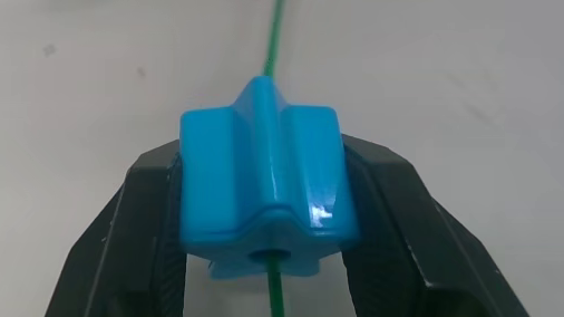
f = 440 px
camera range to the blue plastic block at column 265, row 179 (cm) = 7.2
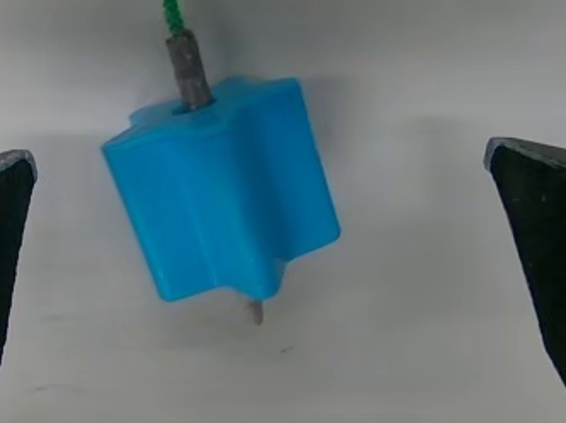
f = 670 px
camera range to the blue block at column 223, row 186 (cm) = 9.9
